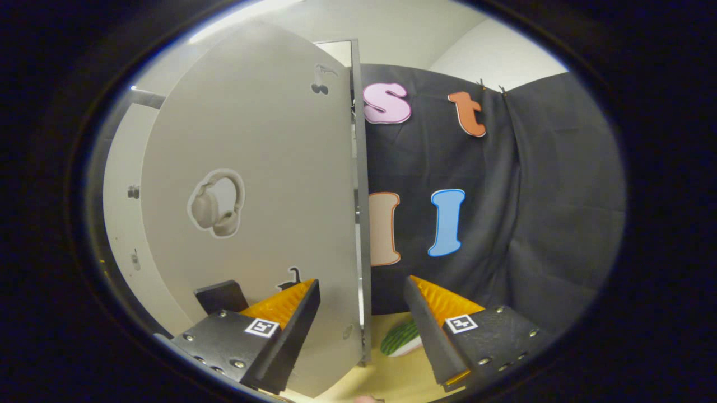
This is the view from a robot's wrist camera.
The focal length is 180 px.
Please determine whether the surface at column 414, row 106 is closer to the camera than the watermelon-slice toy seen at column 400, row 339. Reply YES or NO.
NO

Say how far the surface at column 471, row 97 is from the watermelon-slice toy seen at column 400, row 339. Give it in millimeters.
1256 millimeters

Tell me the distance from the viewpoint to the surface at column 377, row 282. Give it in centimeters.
69.2 centimeters

